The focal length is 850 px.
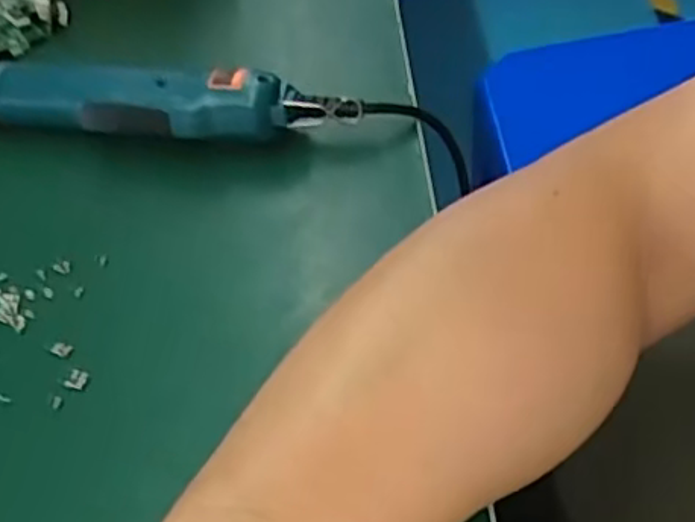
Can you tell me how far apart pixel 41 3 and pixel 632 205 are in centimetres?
38.5

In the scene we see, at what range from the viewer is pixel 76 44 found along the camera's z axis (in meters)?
0.543

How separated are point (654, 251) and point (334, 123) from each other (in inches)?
7.50

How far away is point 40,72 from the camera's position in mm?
462

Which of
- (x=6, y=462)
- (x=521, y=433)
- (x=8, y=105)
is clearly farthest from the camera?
(x=8, y=105)

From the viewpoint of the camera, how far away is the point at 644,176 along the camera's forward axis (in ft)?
0.948

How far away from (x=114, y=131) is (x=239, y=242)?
0.088 meters

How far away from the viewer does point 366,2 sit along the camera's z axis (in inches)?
20.07

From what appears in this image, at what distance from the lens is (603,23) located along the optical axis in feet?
6.675

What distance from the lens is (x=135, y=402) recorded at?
0.371 m

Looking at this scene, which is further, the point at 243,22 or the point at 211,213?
the point at 243,22

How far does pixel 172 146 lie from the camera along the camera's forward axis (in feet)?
1.450

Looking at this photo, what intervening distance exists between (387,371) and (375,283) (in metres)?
0.036

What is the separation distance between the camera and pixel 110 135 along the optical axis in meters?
0.450

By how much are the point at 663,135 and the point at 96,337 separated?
0.255 metres

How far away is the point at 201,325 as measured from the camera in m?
0.393

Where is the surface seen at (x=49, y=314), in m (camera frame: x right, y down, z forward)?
(-0.133, 0.025, 0.400)

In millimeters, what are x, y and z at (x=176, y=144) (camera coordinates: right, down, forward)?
(-84, -58, 441)

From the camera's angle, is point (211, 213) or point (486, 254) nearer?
point (486, 254)

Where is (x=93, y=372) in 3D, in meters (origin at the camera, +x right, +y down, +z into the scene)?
(-0.108, 0.049, 0.379)

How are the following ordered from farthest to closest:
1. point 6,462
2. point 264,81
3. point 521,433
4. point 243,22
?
point 243,22 → point 264,81 → point 6,462 → point 521,433

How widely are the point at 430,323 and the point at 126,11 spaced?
0.374 meters

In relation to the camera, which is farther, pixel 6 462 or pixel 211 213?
pixel 211 213
